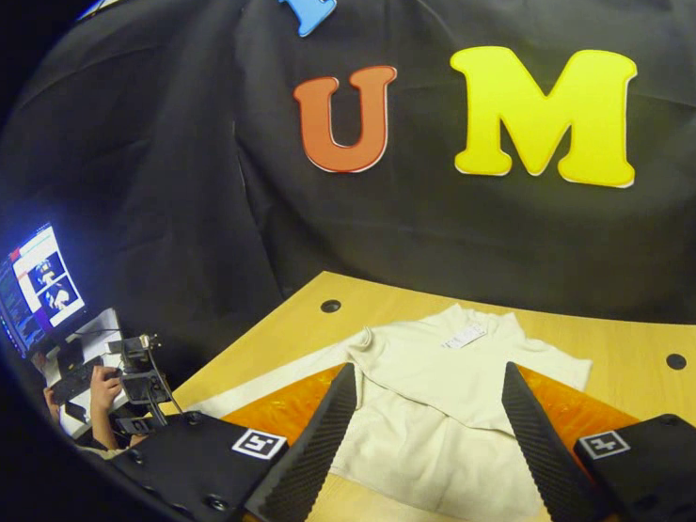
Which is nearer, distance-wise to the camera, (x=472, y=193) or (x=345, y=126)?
(x=472, y=193)

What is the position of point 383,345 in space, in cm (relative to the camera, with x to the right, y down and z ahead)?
(7.3, 22.0, 66.5)

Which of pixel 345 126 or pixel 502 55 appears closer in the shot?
pixel 502 55

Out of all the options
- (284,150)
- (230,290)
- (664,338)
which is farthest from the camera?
(230,290)

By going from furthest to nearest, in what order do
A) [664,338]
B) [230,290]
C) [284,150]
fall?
[230,290], [284,150], [664,338]

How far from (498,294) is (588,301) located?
23.4 centimetres

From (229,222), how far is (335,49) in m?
0.718

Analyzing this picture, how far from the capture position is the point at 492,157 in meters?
0.538

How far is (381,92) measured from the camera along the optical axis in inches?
24.49

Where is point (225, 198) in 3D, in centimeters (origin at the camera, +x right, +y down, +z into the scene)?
(-44.8, -23.4, 99.0)

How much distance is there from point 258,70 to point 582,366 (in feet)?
4.284

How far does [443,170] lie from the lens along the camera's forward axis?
0.625 metres

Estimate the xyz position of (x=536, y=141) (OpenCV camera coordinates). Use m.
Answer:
(0.356, -0.271, 0.462)

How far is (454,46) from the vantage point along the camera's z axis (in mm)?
460

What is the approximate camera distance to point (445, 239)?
0.708 metres

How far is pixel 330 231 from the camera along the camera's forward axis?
95.1cm

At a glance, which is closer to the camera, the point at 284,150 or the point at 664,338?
the point at 664,338

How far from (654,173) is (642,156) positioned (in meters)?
0.046

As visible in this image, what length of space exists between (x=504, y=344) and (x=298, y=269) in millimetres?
807

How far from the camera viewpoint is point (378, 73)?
602 mm

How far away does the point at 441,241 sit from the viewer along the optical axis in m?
0.719

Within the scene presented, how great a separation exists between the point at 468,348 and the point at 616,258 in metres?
0.407

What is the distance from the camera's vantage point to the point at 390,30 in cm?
52.3
